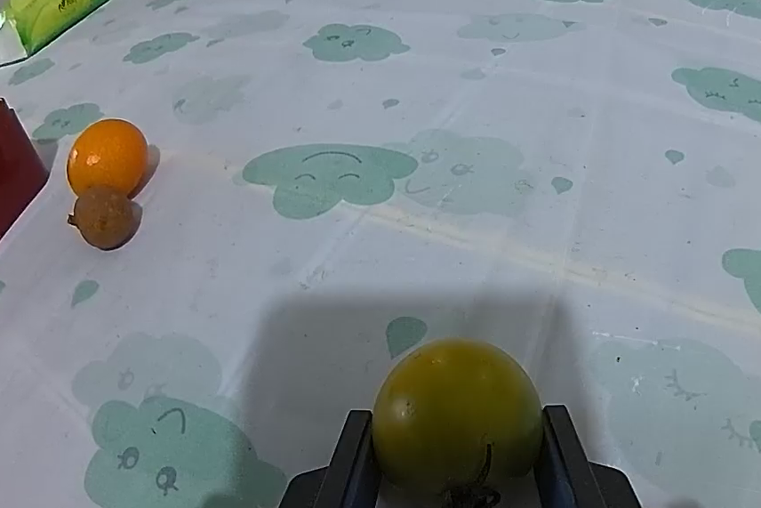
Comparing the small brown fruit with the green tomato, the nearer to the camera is the green tomato.
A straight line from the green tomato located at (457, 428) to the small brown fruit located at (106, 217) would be 6.2 inches long.
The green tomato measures 1.3 inches across.
